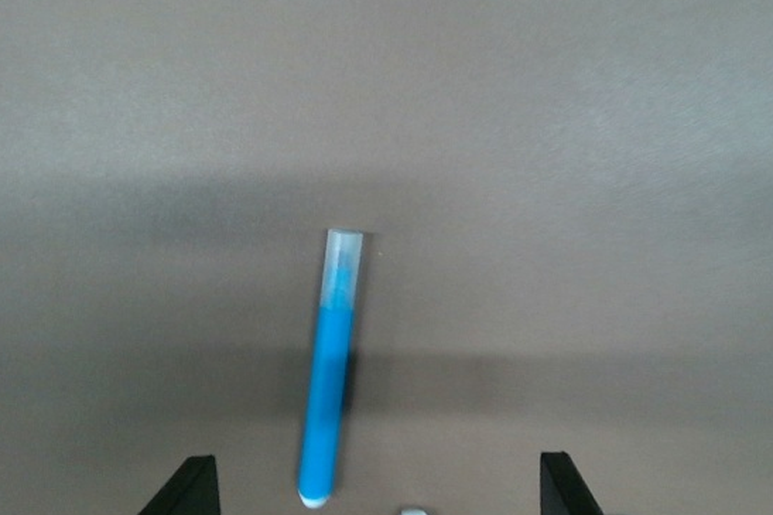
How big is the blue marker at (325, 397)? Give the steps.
True size: about 13.2 cm
Opposite edges: (312, 508), (346, 231)
Size in pixels = sqrt((346 - 312)^2 + (508 - 231)^2) = 279 px
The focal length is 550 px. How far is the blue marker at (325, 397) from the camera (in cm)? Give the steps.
Distance from the camera = focal length * true size / size in pixels = 550 * 13.2 / 279 = 26.0 cm
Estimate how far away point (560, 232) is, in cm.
24.0
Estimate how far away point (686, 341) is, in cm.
24.5
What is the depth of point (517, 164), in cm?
23.7
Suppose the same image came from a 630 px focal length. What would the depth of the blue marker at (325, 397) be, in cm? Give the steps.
Distance from the camera = focal length * true size / size in pixels = 630 * 13.2 / 279 = 29.8 cm
